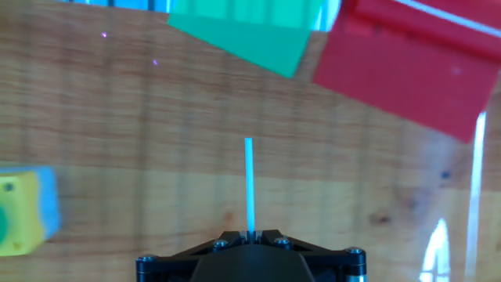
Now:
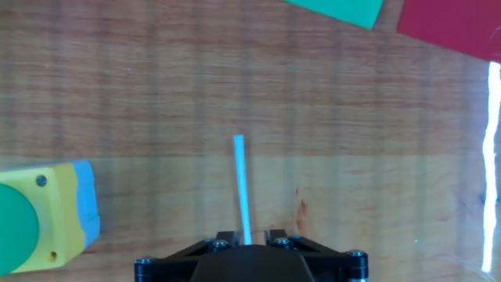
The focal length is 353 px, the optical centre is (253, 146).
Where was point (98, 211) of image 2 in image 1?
[55, 208]
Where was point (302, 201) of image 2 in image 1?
[229, 212]
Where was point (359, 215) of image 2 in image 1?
[271, 225]
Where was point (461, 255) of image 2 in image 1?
hidden
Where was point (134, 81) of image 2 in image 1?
[91, 104]
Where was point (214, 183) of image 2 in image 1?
[154, 192]
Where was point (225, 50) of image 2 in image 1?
[170, 84]
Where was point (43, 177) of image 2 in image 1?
[9, 184]
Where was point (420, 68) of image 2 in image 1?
[330, 112]
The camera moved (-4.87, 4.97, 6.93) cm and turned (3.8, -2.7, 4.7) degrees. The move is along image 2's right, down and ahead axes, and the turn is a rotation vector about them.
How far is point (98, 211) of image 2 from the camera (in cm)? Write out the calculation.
Match in image 1: (55, 208)
Lens distortion: small
With the camera's turn undone = (55, 208) rotated by (-3.8, 2.7, -4.7) degrees = (80, 246)
Shift in y = 246 - 211 = 35 px
Pixels from centre = 246 - 146 = 100 px
Depth = (focal length × move down - pixels from centre × move ahead) / shift = (353 × 4.97 - 100 × 6.93) / 35 = (1754.41 - 693) / 35 = 1061.41 / 35 = 30.3 cm
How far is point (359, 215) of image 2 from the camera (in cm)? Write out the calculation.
Match in image 1: (271, 225)
Lens distortion: small
With the camera's turn undone = (271, 225) rotated by (-3.8, 2.7, -4.7) degrees = (296, 248)
Shift in x = 296 - 359 = -63 px
Pixels from centre = 296 - 253 = 43 px
Depth = (focal length × move right - pixels from centre × move ahead) / shift = (353 × (-4.87) - 43 × 6.93) / (-63) = (-1719.11 - 297.99) / (-63) = -2017.1 / (-63) = 32.0 cm
